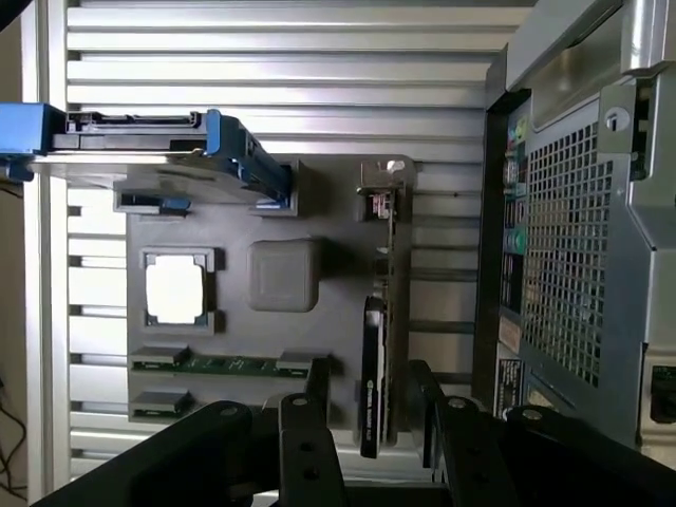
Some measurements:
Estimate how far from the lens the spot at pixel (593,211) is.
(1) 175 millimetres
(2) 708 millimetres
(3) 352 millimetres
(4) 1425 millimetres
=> (1)
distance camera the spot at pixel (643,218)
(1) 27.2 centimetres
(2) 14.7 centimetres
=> (2)
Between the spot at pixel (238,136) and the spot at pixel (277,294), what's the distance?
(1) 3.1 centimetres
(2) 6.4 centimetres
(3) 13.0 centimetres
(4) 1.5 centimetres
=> (2)
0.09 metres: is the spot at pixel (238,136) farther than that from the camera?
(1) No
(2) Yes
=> (2)
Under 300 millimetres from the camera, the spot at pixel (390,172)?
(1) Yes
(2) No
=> (1)
